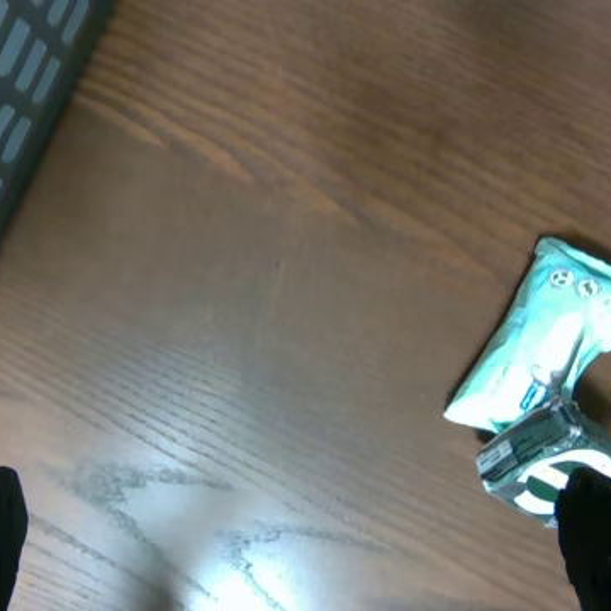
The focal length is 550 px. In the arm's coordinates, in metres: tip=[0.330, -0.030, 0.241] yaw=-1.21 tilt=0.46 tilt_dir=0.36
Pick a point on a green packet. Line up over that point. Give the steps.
Green packet: pixel (581, 311)
Spot straight below the gripper: (283, 364)
Gap right in the image ~ 0.168 m
Gap up in the image ~ 0.035 m
Image right, in the arm's axes = (cos(yaw), sin(yaw)) = (cos(-1.21), sin(-1.21)) = (0.353, -0.936)
Image up, in the arm's axes = (-sin(yaw), cos(yaw)) = (0.936, 0.353)
Move = gap right * image right + gap up * image up = 0.168 * (0.353, -0.936) + 0.035 * (0.936, 0.353) = (0.092, -0.145) m
Target = tip + move = (0.330, -0.030) + (0.092, -0.145) = (0.422, -0.175) m
Length of the move = sqrt(0.092**2 + (-0.145)**2) = 0.172 m
Already lined up (within 0.02 m)? 0.172 >= 0.02, so no
